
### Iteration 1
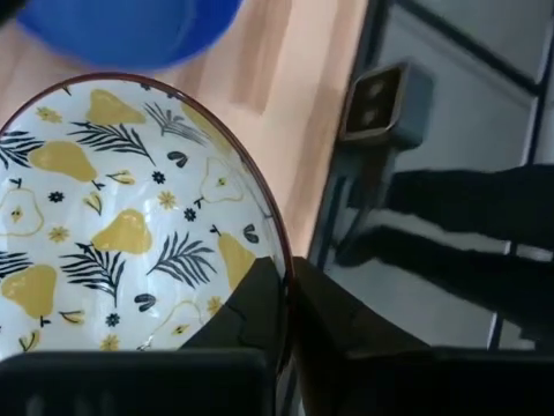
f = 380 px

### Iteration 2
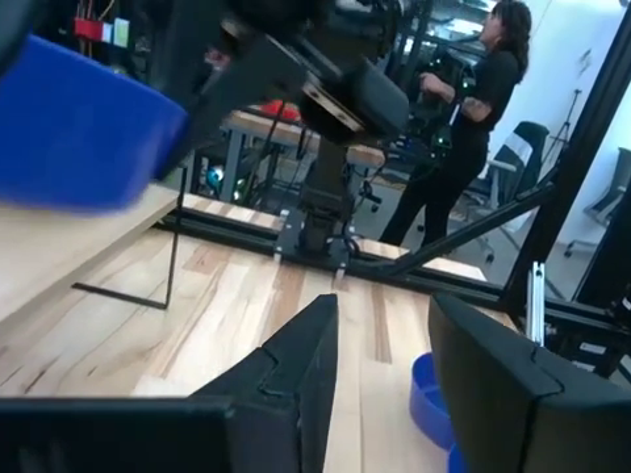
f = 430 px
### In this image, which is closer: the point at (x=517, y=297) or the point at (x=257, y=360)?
point at (x=257, y=360)

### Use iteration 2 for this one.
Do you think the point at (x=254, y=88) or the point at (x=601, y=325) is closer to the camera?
point at (x=254, y=88)

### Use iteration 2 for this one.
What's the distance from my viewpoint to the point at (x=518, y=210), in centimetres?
66.0

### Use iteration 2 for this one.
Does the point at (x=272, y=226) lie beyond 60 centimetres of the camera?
Yes.

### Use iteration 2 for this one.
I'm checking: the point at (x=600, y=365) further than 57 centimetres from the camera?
Yes.

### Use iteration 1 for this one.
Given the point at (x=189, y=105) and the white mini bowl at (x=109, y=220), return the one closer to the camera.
point at (x=189, y=105)

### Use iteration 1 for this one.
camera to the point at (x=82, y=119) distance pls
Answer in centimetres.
12.9

